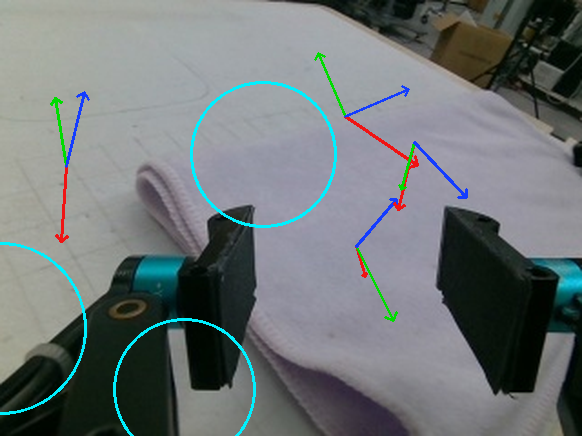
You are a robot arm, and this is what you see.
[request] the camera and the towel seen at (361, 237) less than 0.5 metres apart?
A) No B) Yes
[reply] B
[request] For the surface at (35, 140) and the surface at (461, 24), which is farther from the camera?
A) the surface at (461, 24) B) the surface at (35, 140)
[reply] A
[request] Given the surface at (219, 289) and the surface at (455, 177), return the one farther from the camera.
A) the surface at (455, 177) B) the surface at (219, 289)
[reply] A
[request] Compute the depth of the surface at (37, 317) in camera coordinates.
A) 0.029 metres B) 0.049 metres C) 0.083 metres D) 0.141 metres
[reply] D
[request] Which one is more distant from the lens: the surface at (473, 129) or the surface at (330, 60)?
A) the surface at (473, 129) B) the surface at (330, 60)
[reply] B
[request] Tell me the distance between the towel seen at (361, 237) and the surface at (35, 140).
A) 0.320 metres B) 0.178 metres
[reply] B
